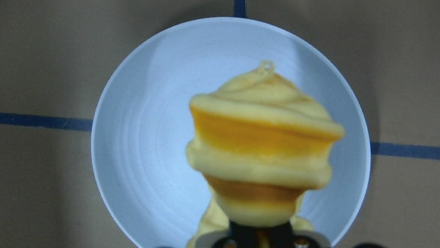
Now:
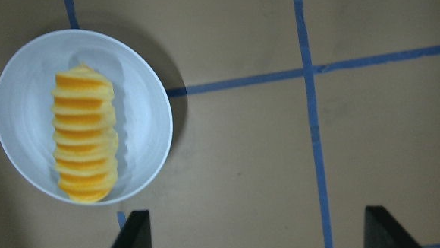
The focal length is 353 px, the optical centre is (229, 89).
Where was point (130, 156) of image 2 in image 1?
hidden
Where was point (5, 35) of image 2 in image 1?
[133, 4]
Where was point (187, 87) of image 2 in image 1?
[382, 144]
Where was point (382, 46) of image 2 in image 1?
out of view
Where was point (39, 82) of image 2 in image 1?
[165, 84]
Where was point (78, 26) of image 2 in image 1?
[247, 16]
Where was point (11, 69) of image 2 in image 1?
[137, 59]
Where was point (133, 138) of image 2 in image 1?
hidden
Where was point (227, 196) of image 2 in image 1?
out of view
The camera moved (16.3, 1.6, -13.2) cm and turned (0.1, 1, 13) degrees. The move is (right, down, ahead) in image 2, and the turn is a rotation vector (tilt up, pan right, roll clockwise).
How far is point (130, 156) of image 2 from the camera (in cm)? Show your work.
Same point in image 1: hidden, so can't triangulate
Depth ≈ 41.5 cm
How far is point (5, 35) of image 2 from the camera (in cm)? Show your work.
Same point in image 1: (133, 4)
Lens distortion: small
Without the rotation = (133, 4) rotated by (-0.1, -1, -13) degrees = (110, 29)
Disparity in x = 110 - 5 = 105 px
Pixels from centre = 110 - 229 = -119 px
Depth = (focal length * move right - pixels from centre * move ahead) / disparity = (353 * 16.3 - (-119) * (-13.2)) / 105 = (5753.9 - 1570.8) / 105 = 4183.1 / 105 = 39.8 cm
